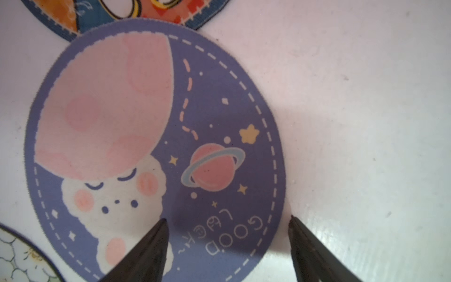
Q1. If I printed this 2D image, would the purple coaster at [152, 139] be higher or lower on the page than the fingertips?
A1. higher

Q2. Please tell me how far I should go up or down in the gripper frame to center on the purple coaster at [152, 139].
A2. 4.1 cm up

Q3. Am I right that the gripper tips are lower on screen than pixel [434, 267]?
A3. no

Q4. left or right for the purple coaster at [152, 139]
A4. left

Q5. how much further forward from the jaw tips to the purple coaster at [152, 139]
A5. 2.9 cm

